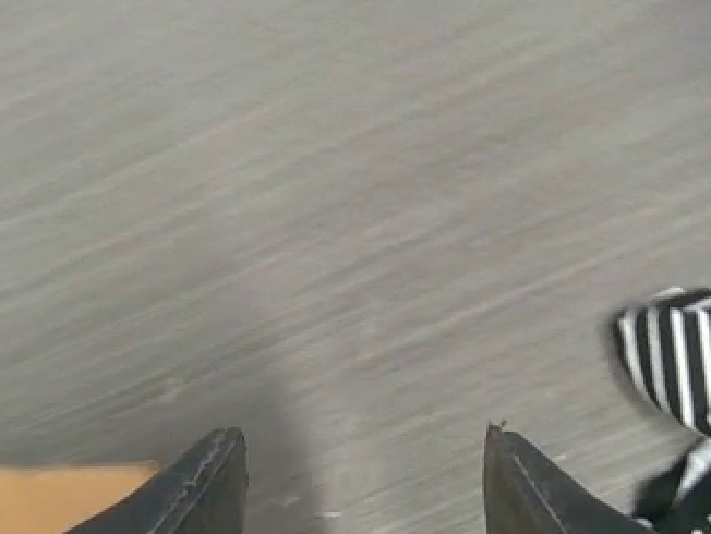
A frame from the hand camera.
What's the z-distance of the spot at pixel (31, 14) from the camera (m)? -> 0.447 meters
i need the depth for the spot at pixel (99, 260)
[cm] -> 40.4 centimeters
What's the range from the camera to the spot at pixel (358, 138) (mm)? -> 403 millimeters
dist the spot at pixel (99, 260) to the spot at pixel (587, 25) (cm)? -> 25.2 centimeters
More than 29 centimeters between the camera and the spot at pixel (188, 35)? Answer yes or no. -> yes
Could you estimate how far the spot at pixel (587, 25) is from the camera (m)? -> 0.404 meters
